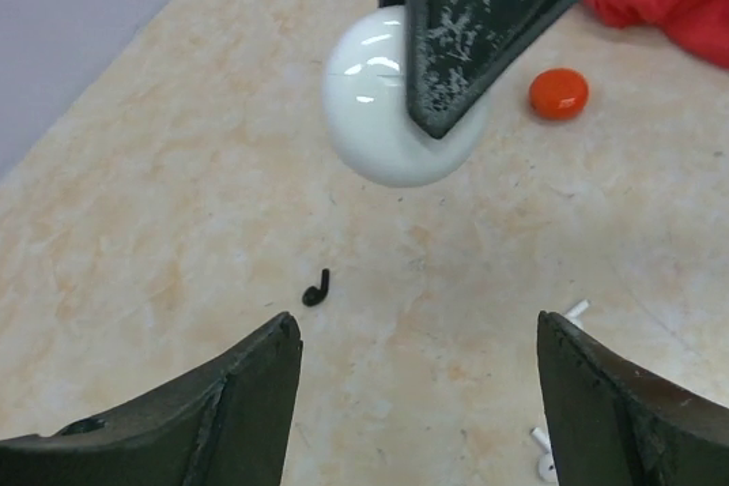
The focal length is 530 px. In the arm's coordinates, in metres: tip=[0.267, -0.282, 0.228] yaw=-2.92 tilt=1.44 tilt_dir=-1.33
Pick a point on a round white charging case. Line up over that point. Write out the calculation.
Round white charging case: at (377, 139)
Going straight down, the gripper lands at: (486, 472)
Gap right in the image ≈ -0.004 m
Gap up in the image ≈ 0.038 m
Image right, in the arm's axes = (cos(yaw), sin(yaw)) = (cos(-2.92), sin(-2.92)) = (-0.976, -0.220)
Image up, in the arm's axes = (-sin(yaw), cos(yaw)) = (0.220, -0.976)
Move = gap right × image right + gap up × image up = -0.004 × (-0.976, -0.220) + 0.038 × (0.220, -0.976) = (0.012, -0.036) m
New position = tip + move = (0.267, -0.282) + (0.012, -0.036) = (0.279, -0.318) m
Distance to move = √(0.012² + (-0.036)²) = 0.038 m
Lined up before the move (within 0.02 m)? 0.038 ≥ 0.02, so no
